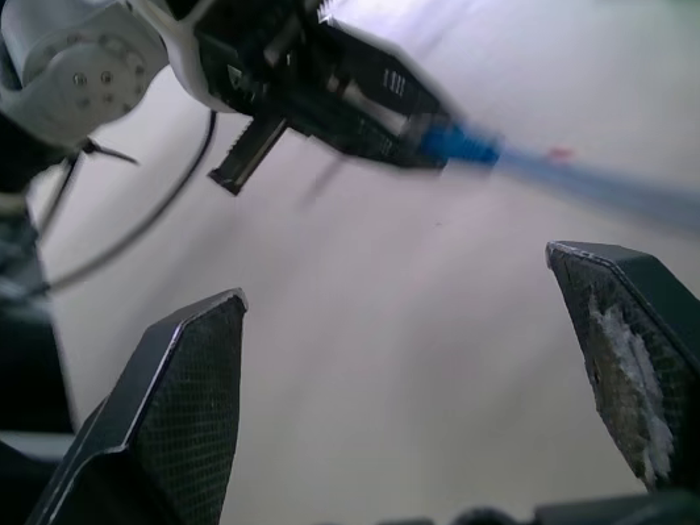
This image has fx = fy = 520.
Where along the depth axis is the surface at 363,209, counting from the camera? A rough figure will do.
Roughly 9 in from the viewpoint.
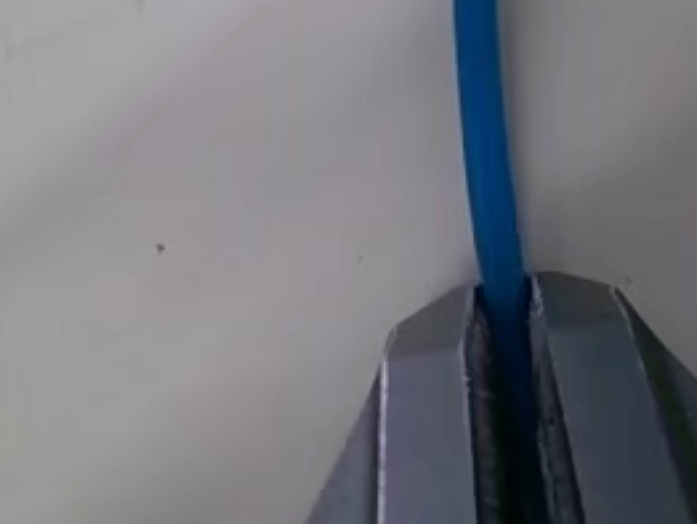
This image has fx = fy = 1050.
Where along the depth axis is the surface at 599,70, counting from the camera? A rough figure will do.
Roughly 4 in from the viewpoint.
